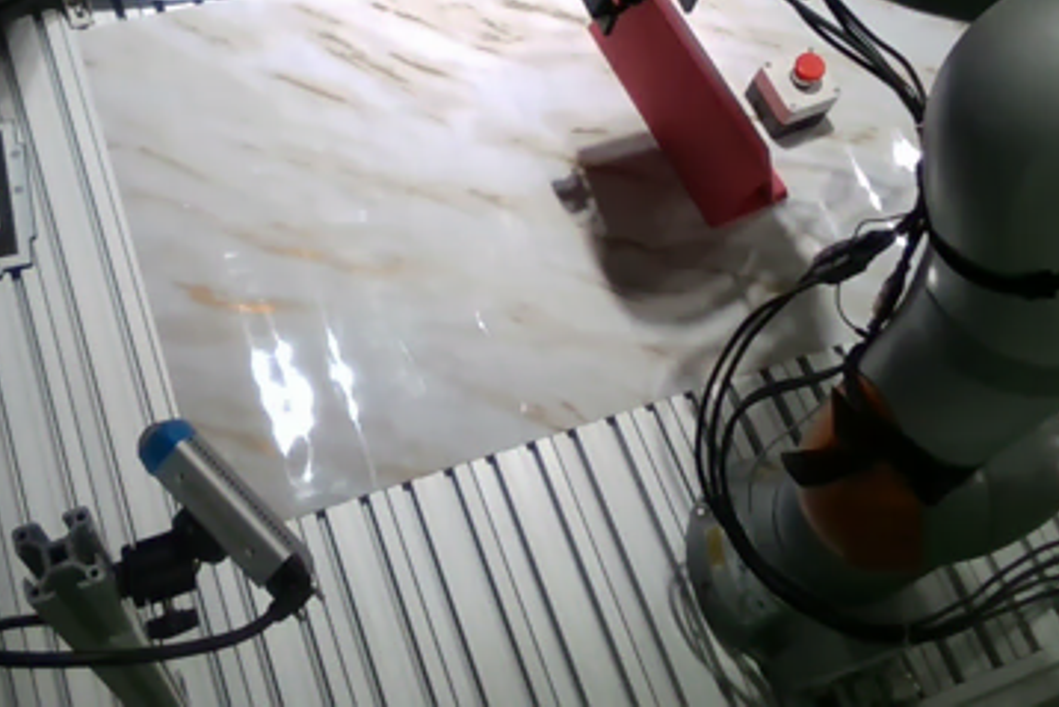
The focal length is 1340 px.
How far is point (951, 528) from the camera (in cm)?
94.3
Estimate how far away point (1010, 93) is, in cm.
71.4
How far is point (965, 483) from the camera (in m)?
0.917
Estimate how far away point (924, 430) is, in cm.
90.7
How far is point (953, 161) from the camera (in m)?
0.755
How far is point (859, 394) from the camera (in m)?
0.950
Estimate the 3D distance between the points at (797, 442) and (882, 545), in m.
0.093
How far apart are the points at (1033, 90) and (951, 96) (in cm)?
4.9
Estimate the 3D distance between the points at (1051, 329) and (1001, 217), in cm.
11.7
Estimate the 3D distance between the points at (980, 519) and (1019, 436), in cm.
9.2
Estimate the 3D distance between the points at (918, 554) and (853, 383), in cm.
13.0
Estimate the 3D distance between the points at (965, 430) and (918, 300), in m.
0.090
